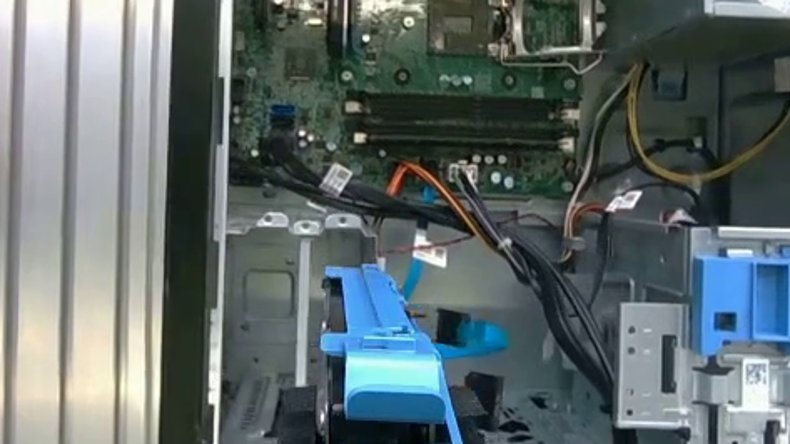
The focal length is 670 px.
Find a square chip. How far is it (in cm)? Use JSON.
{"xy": [458, 19], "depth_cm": 46.3}
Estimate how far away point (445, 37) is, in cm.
46.1
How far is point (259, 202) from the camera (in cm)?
46.5
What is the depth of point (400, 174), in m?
0.42
